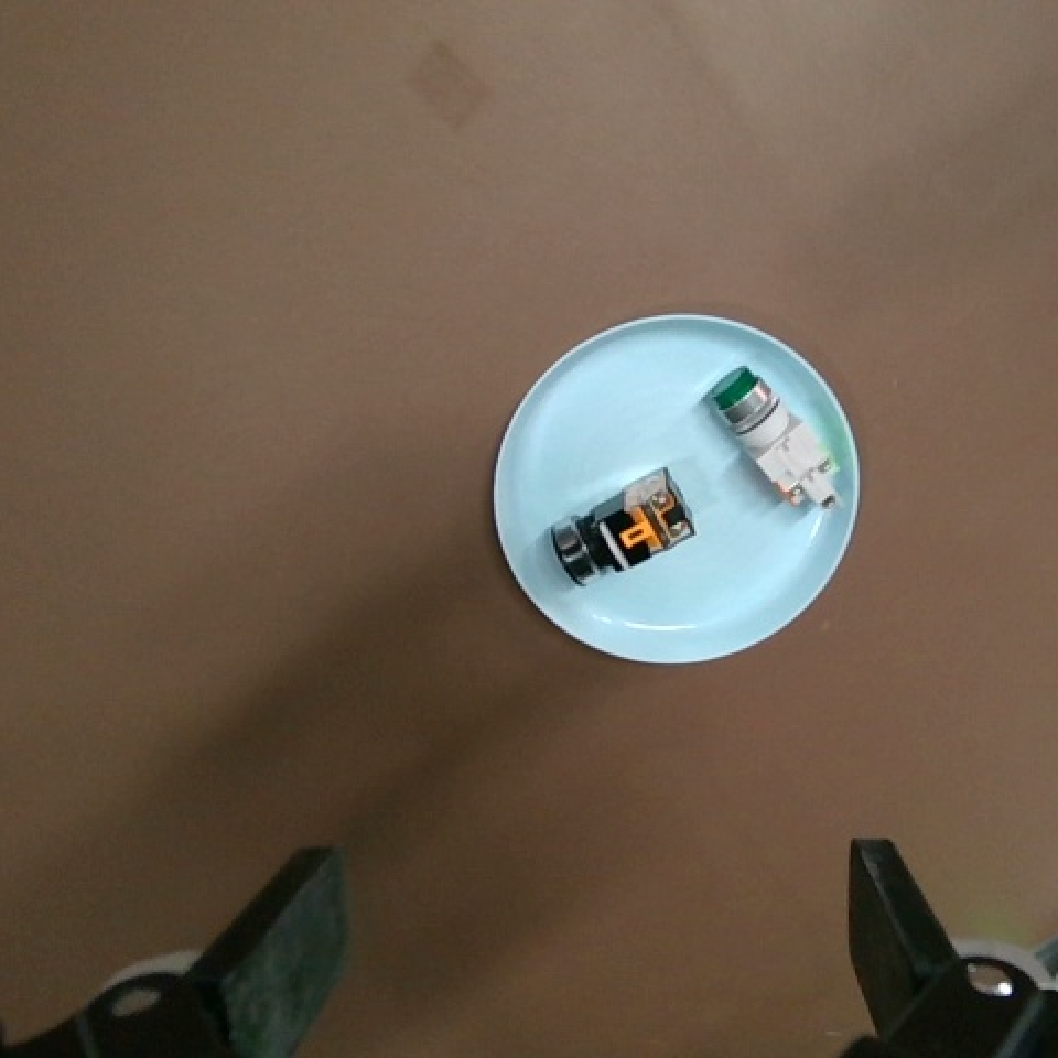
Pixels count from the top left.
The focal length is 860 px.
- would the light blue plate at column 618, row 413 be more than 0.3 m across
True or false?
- False
